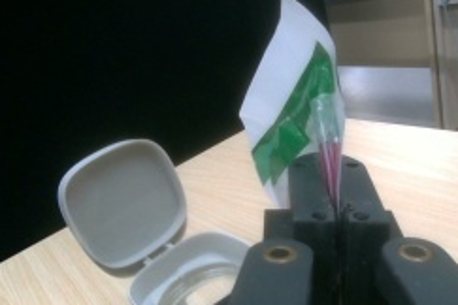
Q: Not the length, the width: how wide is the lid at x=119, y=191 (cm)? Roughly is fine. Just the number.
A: 7
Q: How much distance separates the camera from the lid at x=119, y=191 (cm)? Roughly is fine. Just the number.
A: 26
